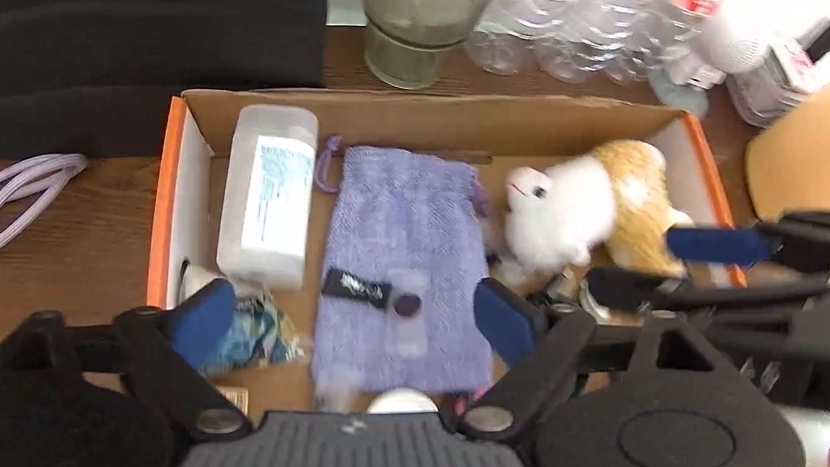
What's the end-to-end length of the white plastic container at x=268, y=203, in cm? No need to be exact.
9 cm

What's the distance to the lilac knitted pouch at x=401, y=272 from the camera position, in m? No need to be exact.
0.25 m

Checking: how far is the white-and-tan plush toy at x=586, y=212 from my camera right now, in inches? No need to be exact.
9 in

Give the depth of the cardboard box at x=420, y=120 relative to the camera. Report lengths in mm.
257 mm

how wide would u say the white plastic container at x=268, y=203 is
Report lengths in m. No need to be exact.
0.04 m

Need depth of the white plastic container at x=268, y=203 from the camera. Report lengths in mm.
209 mm

